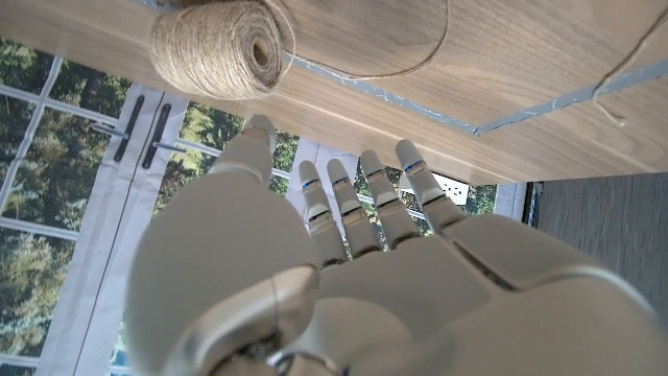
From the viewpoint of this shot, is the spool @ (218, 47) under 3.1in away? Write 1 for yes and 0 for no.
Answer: 0
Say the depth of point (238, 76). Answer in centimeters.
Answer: 18.7cm.
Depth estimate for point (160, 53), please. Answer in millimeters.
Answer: 203mm.
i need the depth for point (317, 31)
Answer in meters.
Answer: 0.212m.
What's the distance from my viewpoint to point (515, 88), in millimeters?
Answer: 220mm.
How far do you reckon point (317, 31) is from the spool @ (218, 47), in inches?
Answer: 3.5in.
